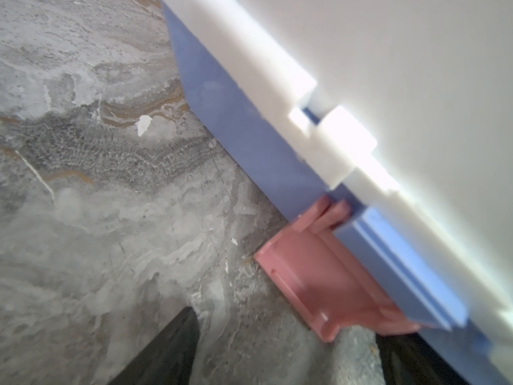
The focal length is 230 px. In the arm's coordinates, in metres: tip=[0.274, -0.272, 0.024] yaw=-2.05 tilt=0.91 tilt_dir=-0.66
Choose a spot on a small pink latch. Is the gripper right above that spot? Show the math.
Small pink latch: pixel (322, 278)
Where the gripper would land: (276, 317)
Error right in the picture ≈ 0.014 m
Error up in the picture ≈ 0.014 m
Picture right, in the arm's axes = (cos(yaw), sin(yaw)) = (cos(-2.05), sin(-2.05)) = (-0.461, -0.887)
Picture up, in the arm's axes = (-sin(yaw), cos(yaw)) = (0.887, -0.461)
Move = error right × picture right + error up × picture up = 0.014 × (-0.461, -0.887) + 0.014 × (0.887, -0.461) = (0.006, -0.019) m
New position = tip + move = (0.274, -0.272) + (0.006, -0.019) = (0.280, -0.291) m
Distance to move = √(0.006² + (-0.019)²) = 0.01992 m
Lined up (within 0.02 m)? 0.01992 < 0.02, so yes
